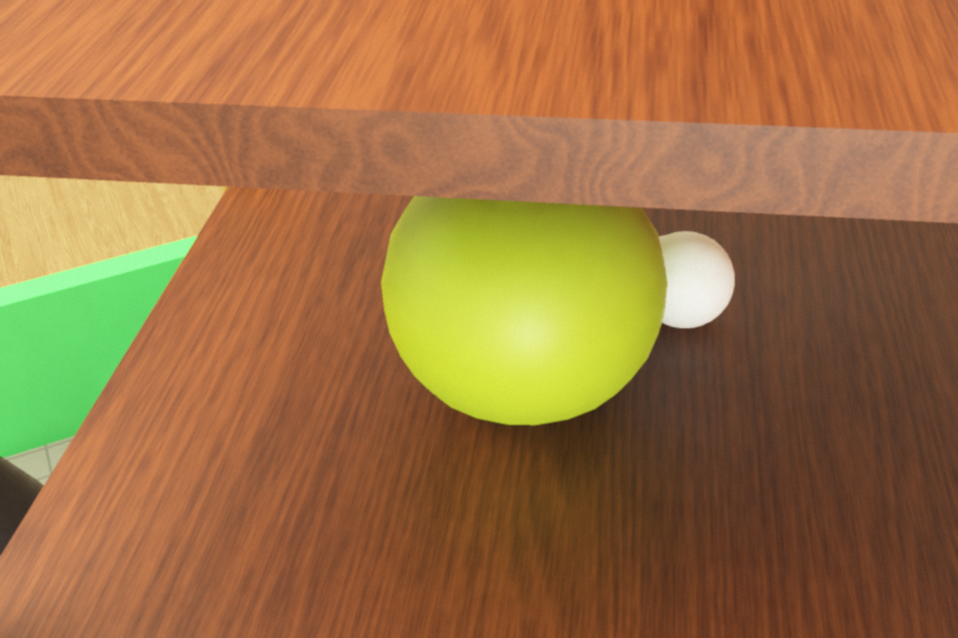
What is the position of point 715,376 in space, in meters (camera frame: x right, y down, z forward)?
(0.068, 0.017, 0.313)

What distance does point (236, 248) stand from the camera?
37.2 centimetres

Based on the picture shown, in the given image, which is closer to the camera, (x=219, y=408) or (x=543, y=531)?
(x=543, y=531)

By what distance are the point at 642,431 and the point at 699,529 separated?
0.036 metres

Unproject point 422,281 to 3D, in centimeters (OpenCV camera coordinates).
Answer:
(-1.4, -0.9, 26.5)

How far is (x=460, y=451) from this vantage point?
293 mm

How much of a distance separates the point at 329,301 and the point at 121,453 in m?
0.083

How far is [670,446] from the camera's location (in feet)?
0.957

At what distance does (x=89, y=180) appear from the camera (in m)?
2.561

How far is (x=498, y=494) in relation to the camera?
28.0cm

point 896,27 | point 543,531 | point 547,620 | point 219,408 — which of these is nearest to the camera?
point 896,27

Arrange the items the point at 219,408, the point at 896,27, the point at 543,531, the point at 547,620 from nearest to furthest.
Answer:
the point at 896,27
the point at 547,620
the point at 543,531
the point at 219,408

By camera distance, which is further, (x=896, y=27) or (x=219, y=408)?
(x=219, y=408)

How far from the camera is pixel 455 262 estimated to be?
0.259 meters

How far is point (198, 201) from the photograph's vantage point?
2472mm

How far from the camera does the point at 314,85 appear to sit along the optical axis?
14.7 centimetres

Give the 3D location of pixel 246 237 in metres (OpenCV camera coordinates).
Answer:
(-0.081, -0.028, 0.377)

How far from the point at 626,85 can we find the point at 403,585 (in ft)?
0.503

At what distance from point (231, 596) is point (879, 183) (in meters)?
0.183

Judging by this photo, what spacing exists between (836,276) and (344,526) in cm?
17.9

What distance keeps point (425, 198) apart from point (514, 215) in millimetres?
28

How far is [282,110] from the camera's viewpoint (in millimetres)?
143
